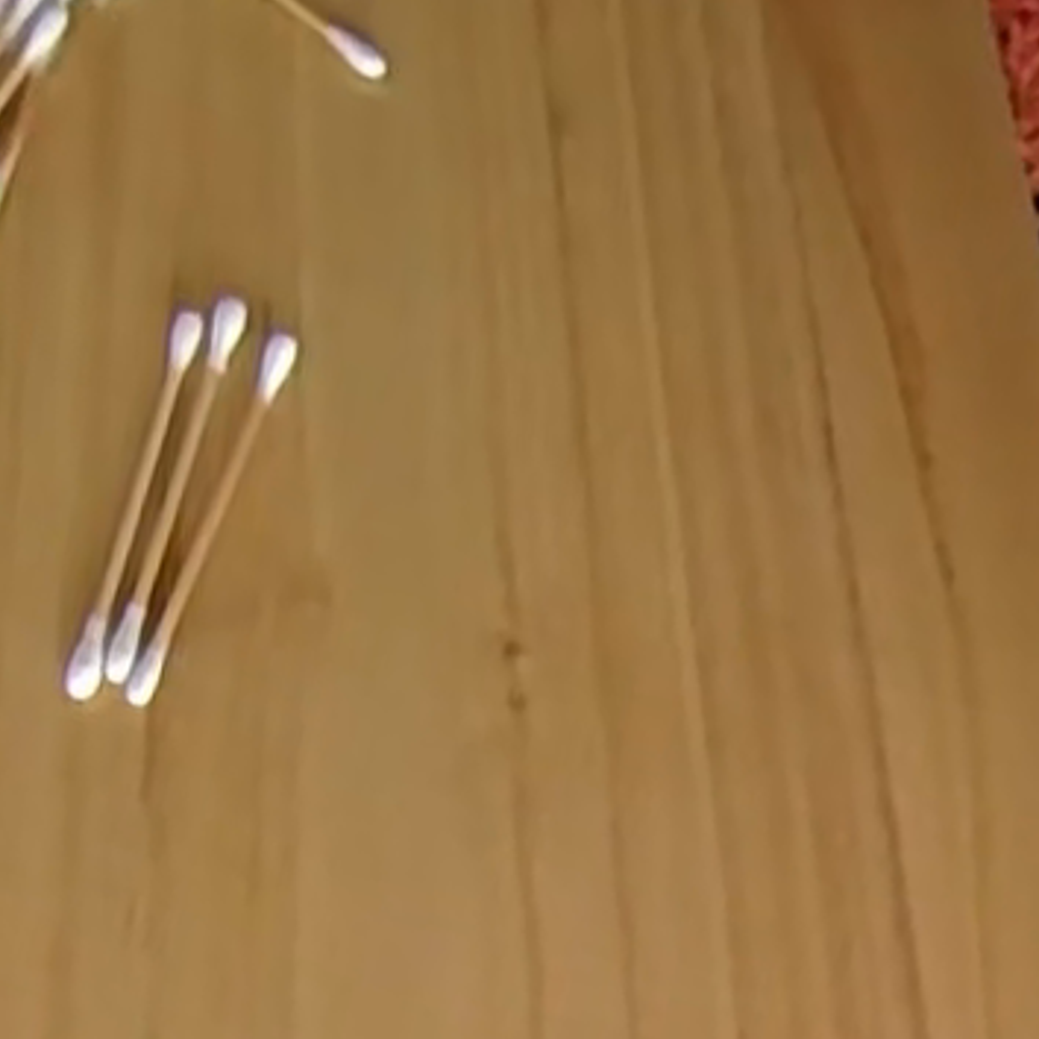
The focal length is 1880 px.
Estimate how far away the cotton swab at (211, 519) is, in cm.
31.6
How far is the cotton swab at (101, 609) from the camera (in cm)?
31.6
